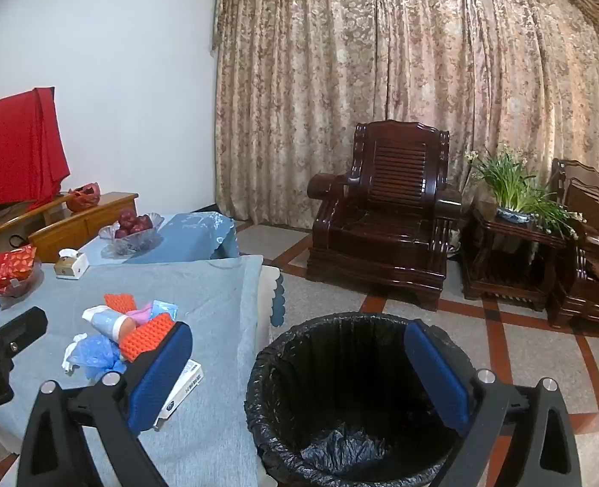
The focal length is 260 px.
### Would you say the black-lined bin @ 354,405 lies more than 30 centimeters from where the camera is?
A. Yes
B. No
A

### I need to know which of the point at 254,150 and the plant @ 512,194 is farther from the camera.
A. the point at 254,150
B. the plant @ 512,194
A

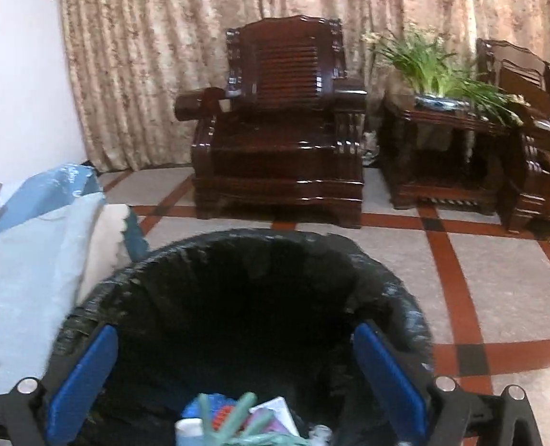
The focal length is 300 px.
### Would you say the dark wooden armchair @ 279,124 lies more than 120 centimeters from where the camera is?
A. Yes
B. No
A

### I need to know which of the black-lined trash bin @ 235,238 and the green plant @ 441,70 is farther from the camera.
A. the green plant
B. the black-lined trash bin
A

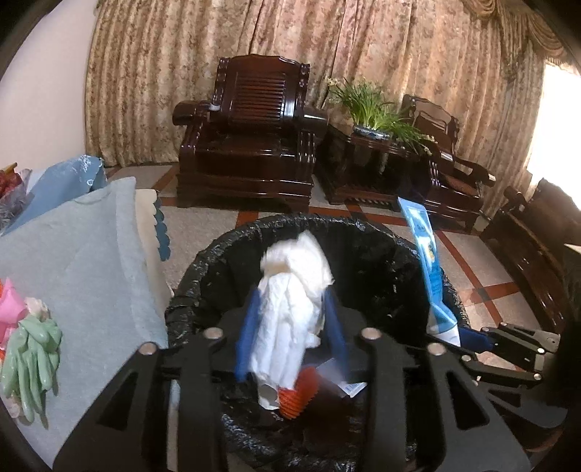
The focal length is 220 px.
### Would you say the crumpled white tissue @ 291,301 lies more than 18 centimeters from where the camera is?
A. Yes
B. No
B

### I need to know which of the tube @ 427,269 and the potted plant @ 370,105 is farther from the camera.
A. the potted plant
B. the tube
A

